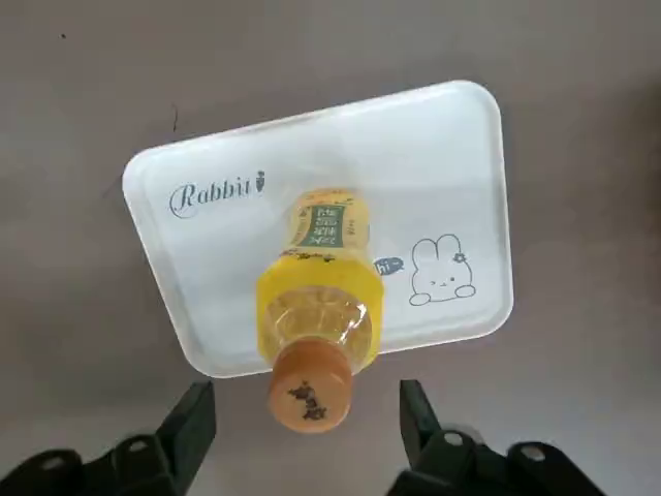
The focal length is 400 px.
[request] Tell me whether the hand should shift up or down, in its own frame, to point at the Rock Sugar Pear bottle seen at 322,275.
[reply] up
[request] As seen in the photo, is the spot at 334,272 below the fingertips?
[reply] no
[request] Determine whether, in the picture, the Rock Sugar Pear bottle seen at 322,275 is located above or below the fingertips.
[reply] above
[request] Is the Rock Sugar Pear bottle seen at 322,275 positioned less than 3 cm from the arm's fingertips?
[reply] no
